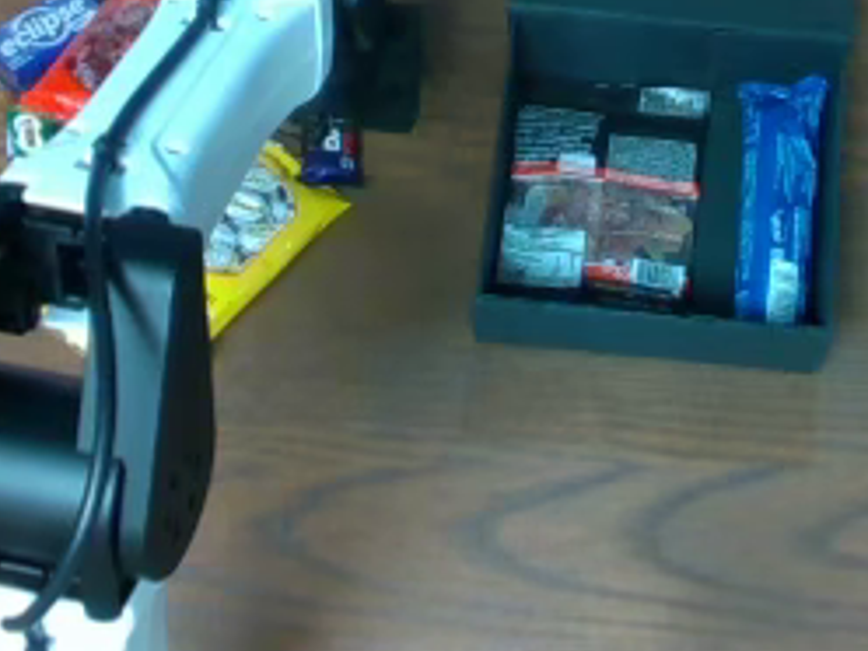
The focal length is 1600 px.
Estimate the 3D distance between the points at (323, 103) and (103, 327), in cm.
35.6
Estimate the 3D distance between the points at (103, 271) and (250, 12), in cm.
16.1
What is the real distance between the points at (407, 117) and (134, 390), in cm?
37.3
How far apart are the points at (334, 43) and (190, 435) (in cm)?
20.6
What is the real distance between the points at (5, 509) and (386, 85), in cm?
38.7
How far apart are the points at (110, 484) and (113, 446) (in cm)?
1.4
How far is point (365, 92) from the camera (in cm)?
85.1
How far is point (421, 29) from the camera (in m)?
0.857
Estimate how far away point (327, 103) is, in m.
0.839
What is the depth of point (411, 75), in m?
0.854
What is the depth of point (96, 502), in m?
0.512
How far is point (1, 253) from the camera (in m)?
0.530
